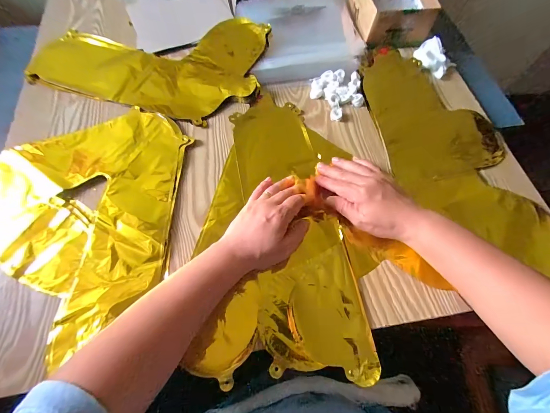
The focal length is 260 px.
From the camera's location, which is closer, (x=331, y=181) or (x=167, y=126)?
(x=331, y=181)

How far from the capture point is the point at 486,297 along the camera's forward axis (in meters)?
0.262

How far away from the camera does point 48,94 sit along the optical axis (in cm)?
46.5

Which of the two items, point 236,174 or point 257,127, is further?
point 257,127

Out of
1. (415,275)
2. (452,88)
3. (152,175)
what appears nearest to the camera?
(415,275)

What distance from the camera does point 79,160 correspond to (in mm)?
391

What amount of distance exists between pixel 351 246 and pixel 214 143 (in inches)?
10.45

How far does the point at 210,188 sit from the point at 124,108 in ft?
0.726

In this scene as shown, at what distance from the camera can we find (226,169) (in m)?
0.405

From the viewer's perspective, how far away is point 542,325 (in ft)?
0.750

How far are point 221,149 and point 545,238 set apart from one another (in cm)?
48.3

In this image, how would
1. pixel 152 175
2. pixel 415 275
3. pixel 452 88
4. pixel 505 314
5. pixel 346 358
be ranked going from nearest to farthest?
pixel 505 314, pixel 346 358, pixel 415 275, pixel 152 175, pixel 452 88

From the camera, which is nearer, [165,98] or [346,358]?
[346,358]

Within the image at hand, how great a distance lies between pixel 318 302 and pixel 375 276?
82 millimetres

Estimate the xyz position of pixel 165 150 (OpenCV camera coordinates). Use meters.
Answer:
(-0.171, -0.087, 0.407)

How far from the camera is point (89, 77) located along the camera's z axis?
1.588 feet

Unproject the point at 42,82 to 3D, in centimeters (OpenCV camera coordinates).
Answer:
(-42.6, -22.6, 47.7)

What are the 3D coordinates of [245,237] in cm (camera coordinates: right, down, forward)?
(-3.5, 3.7, 30.5)

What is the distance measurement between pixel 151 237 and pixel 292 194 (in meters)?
0.197

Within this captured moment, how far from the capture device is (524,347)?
24.4 centimetres

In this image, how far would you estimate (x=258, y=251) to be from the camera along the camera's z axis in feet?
0.997

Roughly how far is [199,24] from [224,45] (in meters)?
0.124

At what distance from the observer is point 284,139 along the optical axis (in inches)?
17.02
